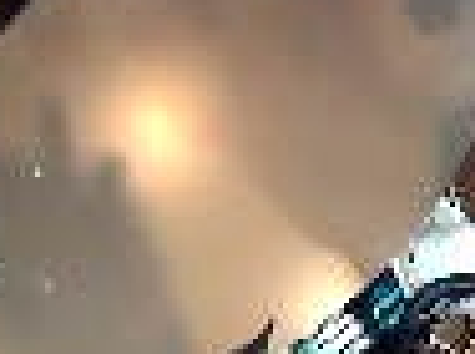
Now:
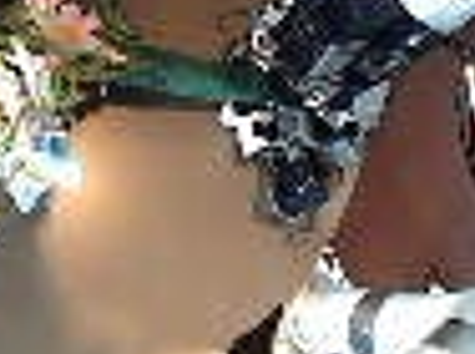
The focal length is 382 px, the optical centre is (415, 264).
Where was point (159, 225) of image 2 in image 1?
[281, 135]
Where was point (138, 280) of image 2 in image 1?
[256, 194]
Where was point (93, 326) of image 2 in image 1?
[202, 241]
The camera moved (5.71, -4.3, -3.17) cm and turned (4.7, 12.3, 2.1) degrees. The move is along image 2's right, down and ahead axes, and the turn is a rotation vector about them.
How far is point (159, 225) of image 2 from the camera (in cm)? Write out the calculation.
Match in image 1: (281, 135)
Lens distortion: too large to triangulate
Depth by eye ~ 31.1 cm
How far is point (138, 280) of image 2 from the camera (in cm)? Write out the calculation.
Match in image 1: (256, 194)
Lens distortion: too large to triangulate
Depth by eye ~ 29.9 cm
